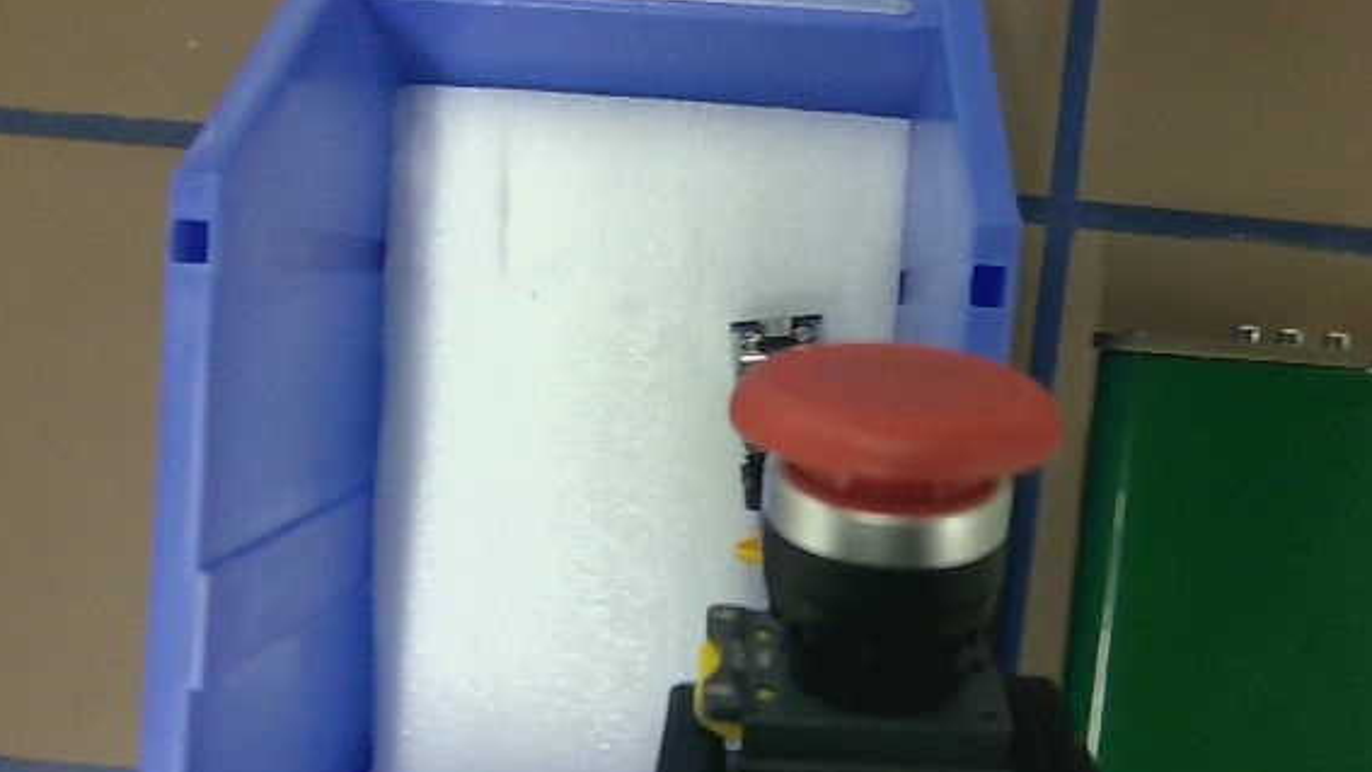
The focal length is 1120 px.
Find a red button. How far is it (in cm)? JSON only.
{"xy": [879, 427], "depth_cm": 12.8}
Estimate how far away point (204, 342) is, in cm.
27.3
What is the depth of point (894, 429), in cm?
12.7
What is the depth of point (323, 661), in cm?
34.8
